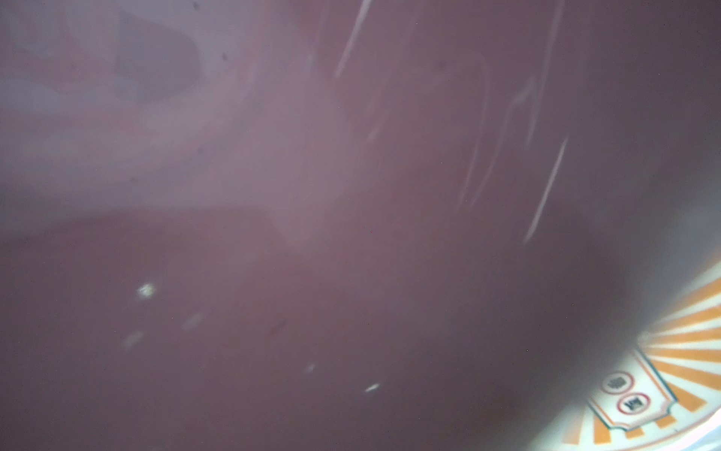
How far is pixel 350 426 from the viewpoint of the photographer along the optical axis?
0.09 m

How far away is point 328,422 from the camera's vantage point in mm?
62

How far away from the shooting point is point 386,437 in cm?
6.1

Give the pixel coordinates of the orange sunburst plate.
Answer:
(663,371)
